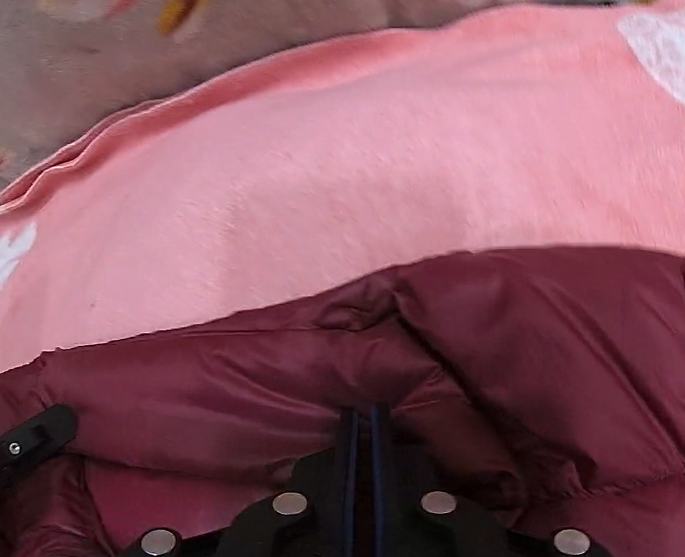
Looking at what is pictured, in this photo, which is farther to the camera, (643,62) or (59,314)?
(59,314)

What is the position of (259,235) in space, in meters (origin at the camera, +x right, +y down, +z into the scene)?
(-0.034, -0.018, 0.172)

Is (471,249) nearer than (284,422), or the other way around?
(284,422)

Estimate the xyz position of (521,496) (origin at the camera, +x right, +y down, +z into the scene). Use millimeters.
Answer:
(42, 51, 84)

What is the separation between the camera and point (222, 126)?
23.8cm

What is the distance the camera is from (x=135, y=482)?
131 mm

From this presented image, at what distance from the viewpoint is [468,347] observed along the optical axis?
4.01 inches

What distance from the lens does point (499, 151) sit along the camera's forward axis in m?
0.16

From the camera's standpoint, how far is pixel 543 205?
13.8 cm

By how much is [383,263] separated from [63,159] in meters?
0.31

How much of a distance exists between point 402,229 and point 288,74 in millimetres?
153

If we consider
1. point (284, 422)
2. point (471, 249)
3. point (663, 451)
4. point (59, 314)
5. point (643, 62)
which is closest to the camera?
point (663, 451)

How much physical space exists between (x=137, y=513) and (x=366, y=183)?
0.15m

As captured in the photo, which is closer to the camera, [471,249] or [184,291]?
[471,249]

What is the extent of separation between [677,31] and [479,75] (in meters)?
0.14

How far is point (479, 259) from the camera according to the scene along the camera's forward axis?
0.11m

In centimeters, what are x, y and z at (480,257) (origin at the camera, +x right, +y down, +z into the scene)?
(3.7, -0.6, 11.0)

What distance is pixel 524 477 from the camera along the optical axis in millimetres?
87

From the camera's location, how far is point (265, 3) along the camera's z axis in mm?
204

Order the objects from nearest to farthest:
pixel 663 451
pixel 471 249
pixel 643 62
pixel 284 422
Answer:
pixel 663 451 < pixel 284 422 < pixel 471 249 < pixel 643 62

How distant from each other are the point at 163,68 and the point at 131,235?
4.53 inches

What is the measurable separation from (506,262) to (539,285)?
0.44 inches

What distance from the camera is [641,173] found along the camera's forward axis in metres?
0.13
